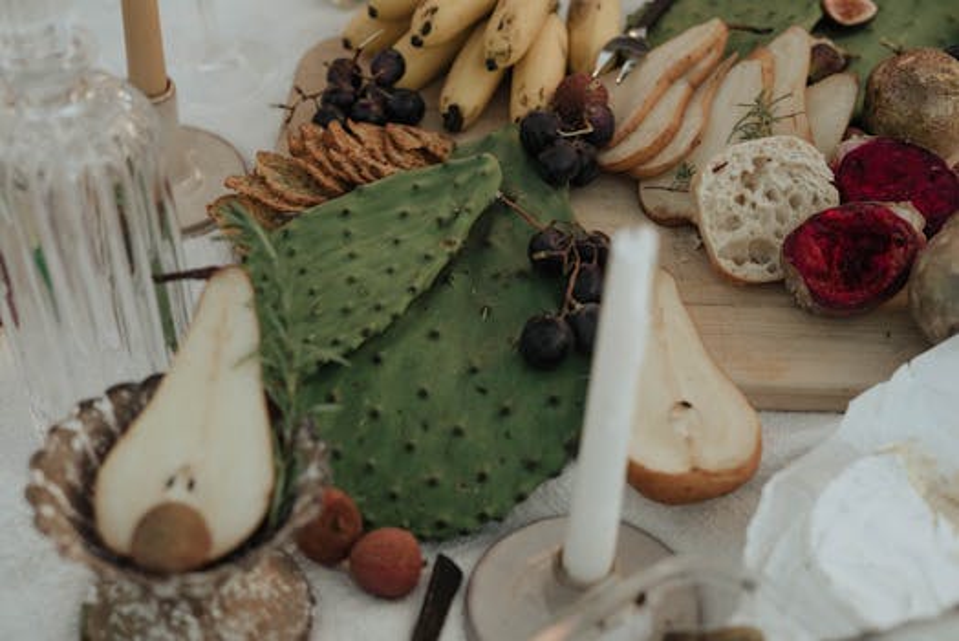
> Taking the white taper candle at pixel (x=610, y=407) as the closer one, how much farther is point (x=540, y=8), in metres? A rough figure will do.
Looks like 0.36m.
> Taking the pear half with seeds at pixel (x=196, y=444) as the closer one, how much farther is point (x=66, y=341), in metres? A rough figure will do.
Looks like 0.14m.
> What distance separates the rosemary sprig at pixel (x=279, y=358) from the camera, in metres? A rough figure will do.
0.74m or so.
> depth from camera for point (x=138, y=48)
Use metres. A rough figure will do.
Estimated at 0.96m.
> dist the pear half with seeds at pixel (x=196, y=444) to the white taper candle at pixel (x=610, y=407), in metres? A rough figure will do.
Somewhere around 0.16m.
